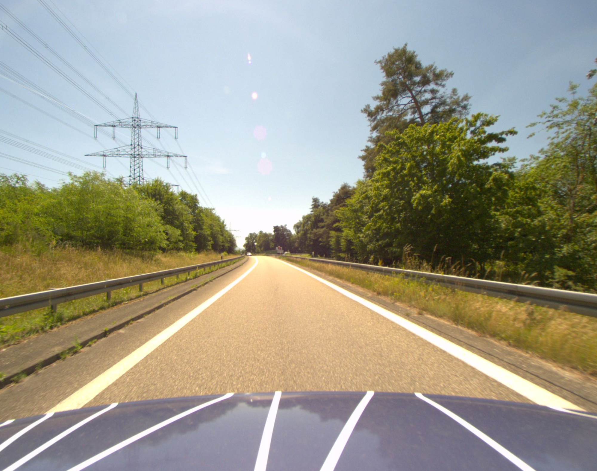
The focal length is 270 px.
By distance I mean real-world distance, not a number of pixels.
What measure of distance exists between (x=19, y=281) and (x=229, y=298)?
22.4 ft

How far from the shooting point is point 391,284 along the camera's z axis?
8.97 m

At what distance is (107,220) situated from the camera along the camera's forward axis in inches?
670

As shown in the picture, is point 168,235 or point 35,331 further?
point 168,235

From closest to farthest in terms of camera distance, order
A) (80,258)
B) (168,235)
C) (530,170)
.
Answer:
(80,258) → (530,170) → (168,235)

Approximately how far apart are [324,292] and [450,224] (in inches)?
215

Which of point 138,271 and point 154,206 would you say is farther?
point 154,206

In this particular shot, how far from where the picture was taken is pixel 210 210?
75.1m

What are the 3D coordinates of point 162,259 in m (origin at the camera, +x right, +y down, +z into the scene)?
(-10.83, 1.93, 20.65)

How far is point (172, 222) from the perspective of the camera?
33.2 m

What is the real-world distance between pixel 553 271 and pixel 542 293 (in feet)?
2.67

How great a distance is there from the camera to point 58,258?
37.2 feet

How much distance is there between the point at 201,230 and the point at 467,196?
144ft

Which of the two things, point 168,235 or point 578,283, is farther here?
point 168,235

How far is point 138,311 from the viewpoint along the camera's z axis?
712cm

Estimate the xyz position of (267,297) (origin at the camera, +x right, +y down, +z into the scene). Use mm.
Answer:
(-1164, 2266, 9656)

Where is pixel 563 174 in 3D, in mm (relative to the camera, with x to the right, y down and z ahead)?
(13488, -3050, 15329)

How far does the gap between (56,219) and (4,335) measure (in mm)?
18203

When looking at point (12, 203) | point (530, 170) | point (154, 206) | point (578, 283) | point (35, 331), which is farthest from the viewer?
point (154, 206)

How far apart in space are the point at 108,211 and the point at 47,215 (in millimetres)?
2959

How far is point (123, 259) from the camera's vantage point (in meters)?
15.1

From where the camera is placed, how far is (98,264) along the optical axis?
1276 cm

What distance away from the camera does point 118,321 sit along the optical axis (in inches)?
240
